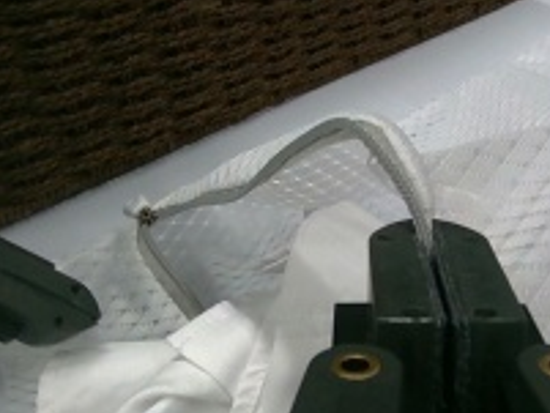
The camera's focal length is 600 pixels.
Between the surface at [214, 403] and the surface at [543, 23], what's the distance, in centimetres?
roughly 33 cm
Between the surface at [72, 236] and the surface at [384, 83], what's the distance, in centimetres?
roughly 18 cm
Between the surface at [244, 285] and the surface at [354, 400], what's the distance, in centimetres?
roughly 17 cm
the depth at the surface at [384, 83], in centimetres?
roughly 34 cm
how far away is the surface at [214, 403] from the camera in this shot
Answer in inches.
roughly 7 in
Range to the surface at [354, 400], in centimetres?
roughly 6 cm
